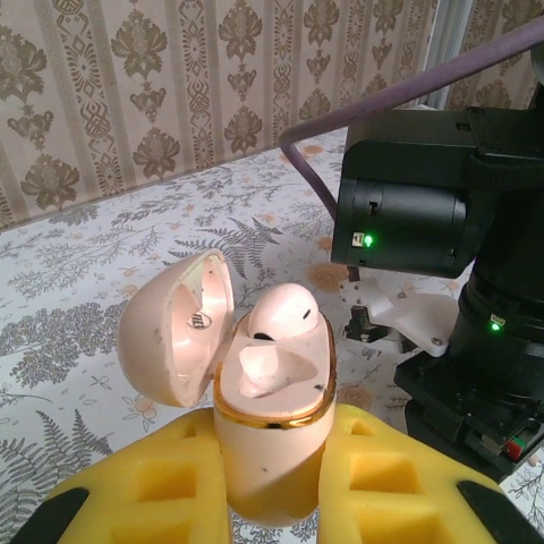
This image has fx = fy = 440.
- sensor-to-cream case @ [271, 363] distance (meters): 0.084
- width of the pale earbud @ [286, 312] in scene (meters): 0.016
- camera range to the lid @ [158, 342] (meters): 0.070
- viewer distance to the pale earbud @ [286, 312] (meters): 0.092
